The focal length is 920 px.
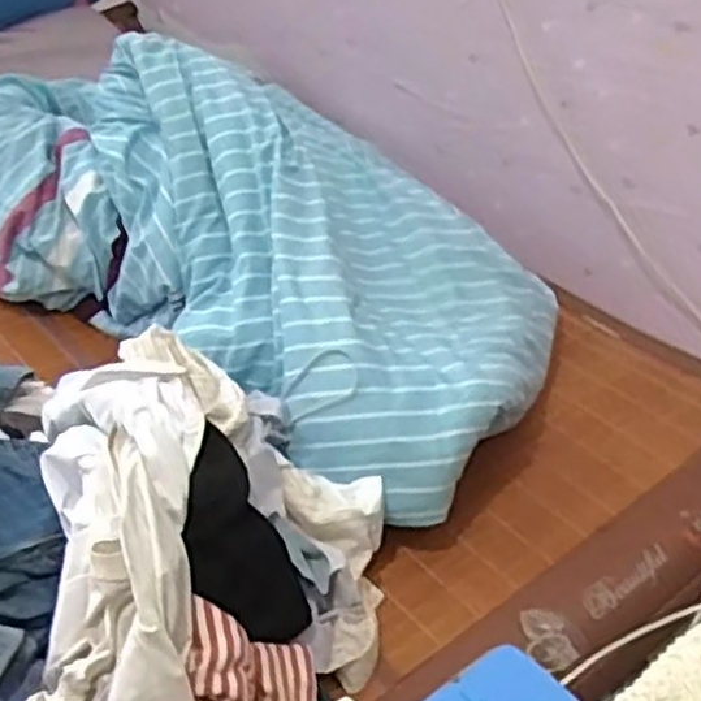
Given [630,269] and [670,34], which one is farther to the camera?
[630,269]

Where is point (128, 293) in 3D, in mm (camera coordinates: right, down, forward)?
(-350, -90, 1419)

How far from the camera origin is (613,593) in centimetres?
116.1

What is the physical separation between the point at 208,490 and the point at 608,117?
2.952 feet

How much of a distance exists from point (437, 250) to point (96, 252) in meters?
0.54

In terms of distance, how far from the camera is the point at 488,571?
118.8 centimetres

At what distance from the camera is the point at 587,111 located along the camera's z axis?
1.50 m

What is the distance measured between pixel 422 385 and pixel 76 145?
2.329 ft

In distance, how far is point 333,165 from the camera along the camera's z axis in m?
1.47

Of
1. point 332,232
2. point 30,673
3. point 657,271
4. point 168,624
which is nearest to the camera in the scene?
point 168,624

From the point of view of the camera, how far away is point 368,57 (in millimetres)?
1849

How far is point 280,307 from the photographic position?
1.28 m

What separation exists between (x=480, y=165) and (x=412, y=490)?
2.617 feet

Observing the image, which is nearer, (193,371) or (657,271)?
(193,371)

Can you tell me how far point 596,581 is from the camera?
1.17 m

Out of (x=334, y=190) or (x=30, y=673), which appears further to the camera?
(x=334, y=190)

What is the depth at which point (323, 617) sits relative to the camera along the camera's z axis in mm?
1038

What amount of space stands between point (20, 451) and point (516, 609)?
651 millimetres

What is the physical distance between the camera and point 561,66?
4.912 ft

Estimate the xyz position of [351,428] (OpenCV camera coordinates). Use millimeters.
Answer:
(0, 98, 1155)

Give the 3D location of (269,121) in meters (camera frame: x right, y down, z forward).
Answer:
(-0.120, -0.338, 1.352)

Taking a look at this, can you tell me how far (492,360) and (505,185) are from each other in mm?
531

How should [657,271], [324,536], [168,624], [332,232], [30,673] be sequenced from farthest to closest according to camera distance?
1. [657,271]
2. [332,232]
3. [324,536]
4. [30,673]
5. [168,624]
